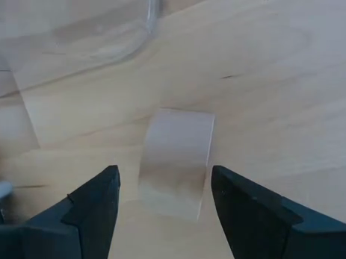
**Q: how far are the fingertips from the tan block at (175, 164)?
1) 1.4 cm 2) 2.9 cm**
1) 1.4 cm

